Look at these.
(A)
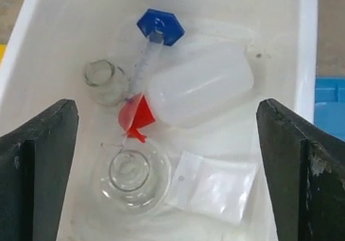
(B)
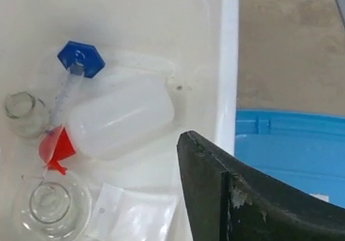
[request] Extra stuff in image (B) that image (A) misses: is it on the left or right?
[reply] right
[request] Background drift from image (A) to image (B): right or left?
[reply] left
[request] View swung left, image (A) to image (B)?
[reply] no
